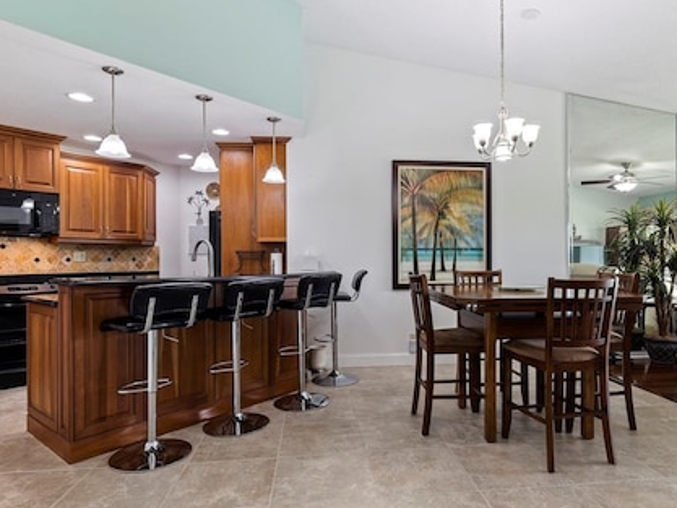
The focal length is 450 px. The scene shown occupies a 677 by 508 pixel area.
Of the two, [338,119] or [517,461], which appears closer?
[517,461]

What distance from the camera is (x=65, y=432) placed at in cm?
255

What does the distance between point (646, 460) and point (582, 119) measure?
3.71m

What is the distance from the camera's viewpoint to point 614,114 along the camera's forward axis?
15.9 feet

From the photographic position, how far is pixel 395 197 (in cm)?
463

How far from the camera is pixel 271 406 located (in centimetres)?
340

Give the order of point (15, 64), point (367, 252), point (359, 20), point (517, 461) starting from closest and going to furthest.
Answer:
point (517, 461)
point (15, 64)
point (359, 20)
point (367, 252)

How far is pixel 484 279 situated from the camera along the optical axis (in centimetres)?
396

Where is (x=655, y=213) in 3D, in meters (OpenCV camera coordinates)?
(3.49, -0.44, 4.80)

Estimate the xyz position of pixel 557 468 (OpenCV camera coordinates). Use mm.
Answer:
(1142, 1113, 2286)

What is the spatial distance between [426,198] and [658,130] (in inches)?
111

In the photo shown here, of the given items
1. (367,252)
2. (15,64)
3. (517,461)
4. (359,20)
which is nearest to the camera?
(517,461)

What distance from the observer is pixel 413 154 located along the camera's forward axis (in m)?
4.68

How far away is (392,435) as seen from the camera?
2777 millimetres

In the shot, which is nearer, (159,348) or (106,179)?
(159,348)

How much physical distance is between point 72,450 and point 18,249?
2953 millimetres

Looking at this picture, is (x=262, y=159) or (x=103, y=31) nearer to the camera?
(x=103, y=31)

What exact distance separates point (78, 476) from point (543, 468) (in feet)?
7.82

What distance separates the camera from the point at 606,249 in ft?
16.0

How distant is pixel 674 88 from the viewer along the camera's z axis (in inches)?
167

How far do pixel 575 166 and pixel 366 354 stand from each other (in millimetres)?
3040

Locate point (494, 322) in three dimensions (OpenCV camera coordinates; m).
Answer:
(0.90, 0.39, 2.56)

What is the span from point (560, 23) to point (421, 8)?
1.10 m
